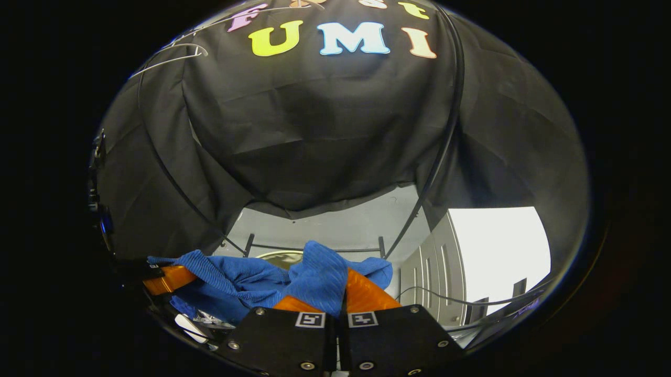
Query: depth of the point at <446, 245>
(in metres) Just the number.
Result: 0.358
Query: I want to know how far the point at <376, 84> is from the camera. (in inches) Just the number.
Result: 27.3
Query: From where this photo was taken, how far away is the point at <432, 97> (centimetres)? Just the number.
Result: 72.1
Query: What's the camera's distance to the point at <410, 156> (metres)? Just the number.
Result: 1.053
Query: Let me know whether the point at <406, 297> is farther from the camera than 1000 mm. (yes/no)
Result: No.
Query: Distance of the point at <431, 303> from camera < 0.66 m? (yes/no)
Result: Yes.
